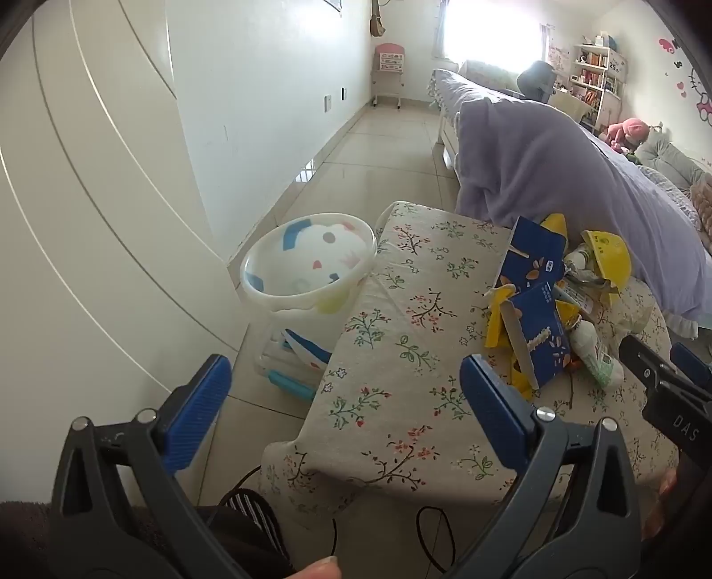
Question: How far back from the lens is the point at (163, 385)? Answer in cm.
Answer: Approx. 31.2 cm.

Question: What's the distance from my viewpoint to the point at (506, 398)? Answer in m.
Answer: Approx. 0.071 m.

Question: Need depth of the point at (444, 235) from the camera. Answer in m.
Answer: Approx. 0.367 m.

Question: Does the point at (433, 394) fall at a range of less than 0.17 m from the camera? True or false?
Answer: False.

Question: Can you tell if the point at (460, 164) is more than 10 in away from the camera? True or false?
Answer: True.

